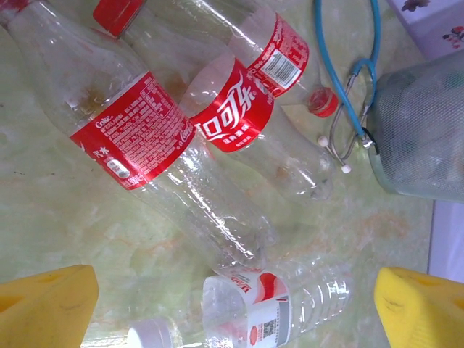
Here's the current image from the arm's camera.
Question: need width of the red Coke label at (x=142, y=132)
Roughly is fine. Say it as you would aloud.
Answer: six centimetres

